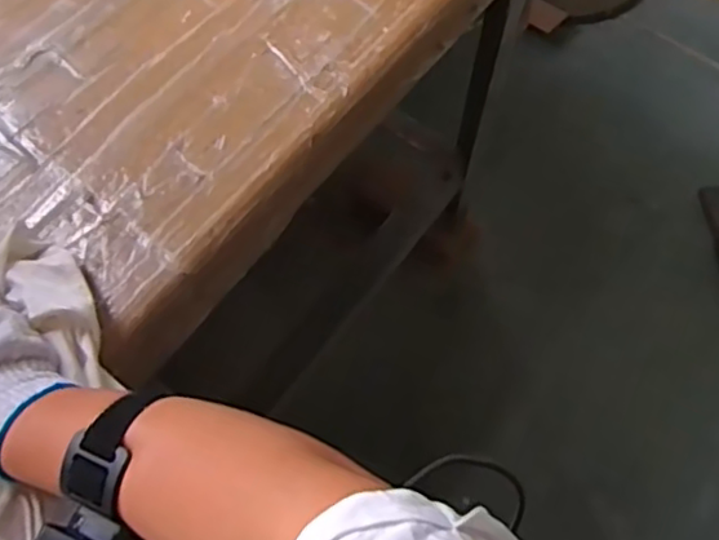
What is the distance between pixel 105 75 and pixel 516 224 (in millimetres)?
1134

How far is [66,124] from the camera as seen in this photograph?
1.843ft

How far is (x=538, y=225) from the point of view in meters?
1.567

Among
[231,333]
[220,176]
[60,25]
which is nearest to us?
[220,176]

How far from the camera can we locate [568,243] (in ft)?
5.007

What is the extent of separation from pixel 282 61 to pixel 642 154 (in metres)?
1.172

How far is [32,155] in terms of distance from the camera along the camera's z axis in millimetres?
551

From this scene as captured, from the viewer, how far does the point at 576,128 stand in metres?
1.632

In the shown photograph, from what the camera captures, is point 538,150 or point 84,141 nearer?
point 84,141

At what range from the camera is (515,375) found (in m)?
1.384

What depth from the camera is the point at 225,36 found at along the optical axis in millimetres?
599

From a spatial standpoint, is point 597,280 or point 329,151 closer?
point 329,151

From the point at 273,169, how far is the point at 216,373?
53.8cm

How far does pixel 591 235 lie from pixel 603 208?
0.238ft

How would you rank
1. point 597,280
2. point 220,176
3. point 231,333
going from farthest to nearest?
point 597,280
point 231,333
point 220,176

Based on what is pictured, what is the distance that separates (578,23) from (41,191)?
4.860ft

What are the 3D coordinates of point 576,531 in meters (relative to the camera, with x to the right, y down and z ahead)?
(0.364, 0.431, 1.319)

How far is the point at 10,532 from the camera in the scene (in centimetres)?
41.9

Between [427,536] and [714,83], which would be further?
[714,83]

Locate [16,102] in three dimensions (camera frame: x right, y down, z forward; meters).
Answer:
(-0.272, -0.133, 0.568)

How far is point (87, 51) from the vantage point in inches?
23.35

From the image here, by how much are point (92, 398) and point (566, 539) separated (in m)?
1.089

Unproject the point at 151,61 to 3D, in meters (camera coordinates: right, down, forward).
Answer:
(-0.171, -0.172, 0.587)
